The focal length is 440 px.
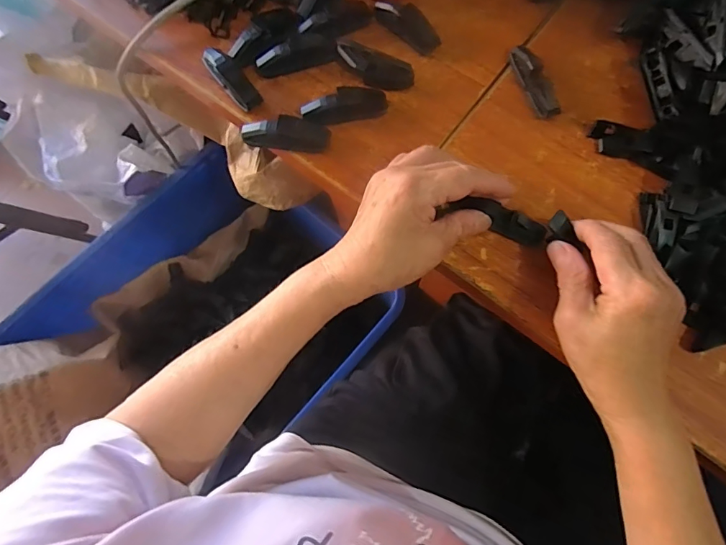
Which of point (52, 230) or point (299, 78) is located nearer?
point (299, 78)

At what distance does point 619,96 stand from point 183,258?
2.437ft

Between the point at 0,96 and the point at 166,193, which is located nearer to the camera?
the point at 166,193

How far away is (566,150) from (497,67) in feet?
0.34

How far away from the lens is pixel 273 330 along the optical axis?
0.32 m

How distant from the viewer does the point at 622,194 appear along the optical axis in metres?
0.35

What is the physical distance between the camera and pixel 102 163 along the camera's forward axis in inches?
30.70

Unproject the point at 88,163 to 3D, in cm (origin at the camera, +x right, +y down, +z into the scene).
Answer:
(-44.8, -18.2, 75.4)

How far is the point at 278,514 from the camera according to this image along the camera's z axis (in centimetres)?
28.1

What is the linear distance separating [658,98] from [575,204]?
0.12 metres

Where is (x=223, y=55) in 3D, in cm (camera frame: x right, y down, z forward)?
(-12.3, -19.4, 39.5)

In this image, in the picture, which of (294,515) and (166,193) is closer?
(294,515)

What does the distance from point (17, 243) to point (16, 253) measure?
1.34 inches

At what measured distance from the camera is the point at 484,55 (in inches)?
15.61

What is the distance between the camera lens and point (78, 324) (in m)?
0.77

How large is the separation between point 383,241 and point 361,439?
0.616 ft

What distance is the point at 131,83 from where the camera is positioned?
0.61m

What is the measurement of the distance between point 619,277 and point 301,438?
292mm

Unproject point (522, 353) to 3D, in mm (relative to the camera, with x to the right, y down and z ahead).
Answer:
(147, 74, 402)

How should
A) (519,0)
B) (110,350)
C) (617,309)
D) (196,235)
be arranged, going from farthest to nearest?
(196,235), (110,350), (519,0), (617,309)

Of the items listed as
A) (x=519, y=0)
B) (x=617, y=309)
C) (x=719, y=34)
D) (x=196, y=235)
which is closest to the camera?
(x=617, y=309)

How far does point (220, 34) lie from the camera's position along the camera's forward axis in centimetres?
42.4

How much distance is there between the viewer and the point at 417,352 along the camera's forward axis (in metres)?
0.43
